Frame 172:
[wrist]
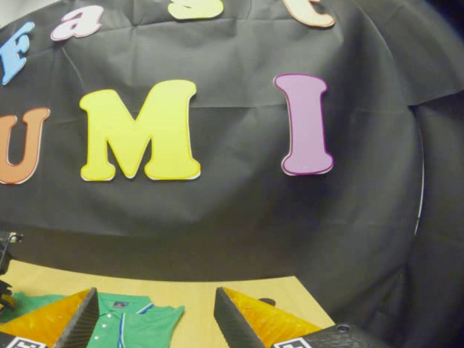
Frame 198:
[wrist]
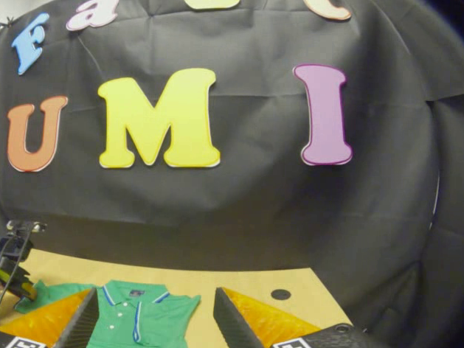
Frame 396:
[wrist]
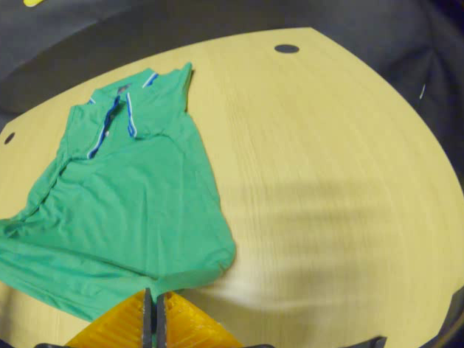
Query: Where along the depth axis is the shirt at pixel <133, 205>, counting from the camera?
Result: 26.5 centimeters.
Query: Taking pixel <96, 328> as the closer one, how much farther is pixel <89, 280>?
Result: 11.8 centimeters.
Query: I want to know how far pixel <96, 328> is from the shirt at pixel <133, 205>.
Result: 20.7 centimeters.
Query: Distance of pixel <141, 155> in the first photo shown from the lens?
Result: 59.7 centimeters.
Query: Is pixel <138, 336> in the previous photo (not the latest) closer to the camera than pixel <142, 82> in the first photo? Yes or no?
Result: Yes.
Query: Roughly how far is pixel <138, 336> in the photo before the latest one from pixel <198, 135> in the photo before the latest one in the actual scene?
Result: 55.2 centimeters.
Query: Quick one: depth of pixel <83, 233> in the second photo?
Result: 61.3 centimeters.
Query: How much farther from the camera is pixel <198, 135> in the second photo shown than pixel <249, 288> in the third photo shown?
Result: 41.9 centimeters.
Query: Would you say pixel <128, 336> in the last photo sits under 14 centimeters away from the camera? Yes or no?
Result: Yes.
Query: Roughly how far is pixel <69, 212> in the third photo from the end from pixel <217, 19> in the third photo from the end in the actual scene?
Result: 85.2 centimeters.
